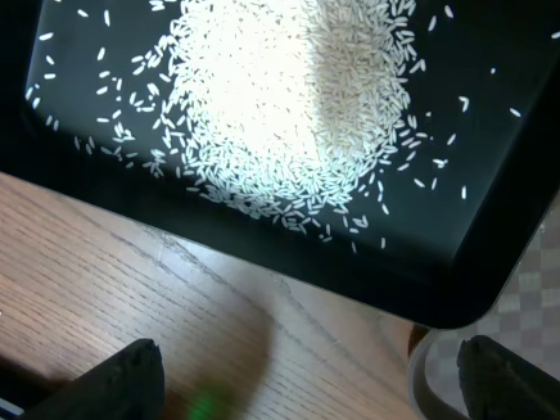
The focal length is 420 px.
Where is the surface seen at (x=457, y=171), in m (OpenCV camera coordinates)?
(0.095, -0.021, 0.217)

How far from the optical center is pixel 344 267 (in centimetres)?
22.6

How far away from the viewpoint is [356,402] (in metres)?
0.26

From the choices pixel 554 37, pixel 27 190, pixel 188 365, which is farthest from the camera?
pixel 188 365

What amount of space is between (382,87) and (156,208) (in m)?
0.13

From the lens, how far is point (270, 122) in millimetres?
217

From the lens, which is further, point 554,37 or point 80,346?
point 80,346

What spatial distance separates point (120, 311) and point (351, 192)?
15.5cm

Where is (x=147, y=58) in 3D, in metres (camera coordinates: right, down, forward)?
(-0.066, -0.076, 0.214)

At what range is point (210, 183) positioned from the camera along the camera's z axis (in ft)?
0.75

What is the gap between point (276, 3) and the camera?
20.1cm

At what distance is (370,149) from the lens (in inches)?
8.53

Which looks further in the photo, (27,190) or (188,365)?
(188,365)

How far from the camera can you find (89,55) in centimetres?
21.6

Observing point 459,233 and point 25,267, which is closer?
point 459,233

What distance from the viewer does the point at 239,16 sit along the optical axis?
0.670ft

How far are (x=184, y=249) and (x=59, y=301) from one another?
0.278ft

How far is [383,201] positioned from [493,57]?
0.297 ft

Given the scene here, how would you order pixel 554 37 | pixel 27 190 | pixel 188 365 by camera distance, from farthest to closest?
pixel 188 365 → pixel 27 190 → pixel 554 37

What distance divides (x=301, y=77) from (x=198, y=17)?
0.189 ft

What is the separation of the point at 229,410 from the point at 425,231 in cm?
17.0

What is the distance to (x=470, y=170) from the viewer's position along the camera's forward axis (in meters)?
0.22

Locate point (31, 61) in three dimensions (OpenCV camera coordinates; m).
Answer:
(-0.126, -0.075, 0.219)
